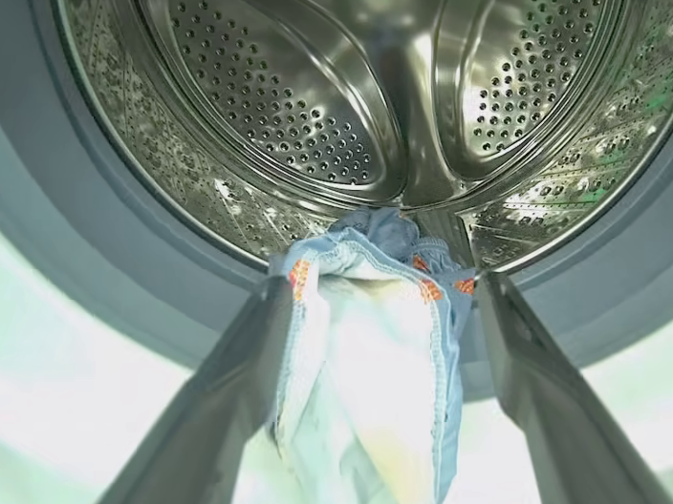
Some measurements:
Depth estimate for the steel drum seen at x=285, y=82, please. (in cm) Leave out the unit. 48.4
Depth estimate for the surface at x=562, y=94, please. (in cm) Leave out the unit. 46.4
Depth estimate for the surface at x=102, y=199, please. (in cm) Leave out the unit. 21.0
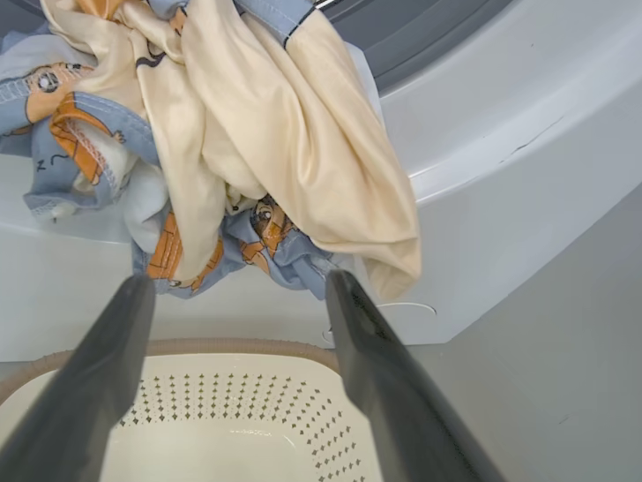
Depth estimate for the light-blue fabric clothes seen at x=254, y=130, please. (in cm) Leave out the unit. 15.6
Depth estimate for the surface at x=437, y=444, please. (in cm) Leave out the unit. 6.7
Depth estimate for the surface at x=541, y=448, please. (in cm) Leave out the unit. 46.8
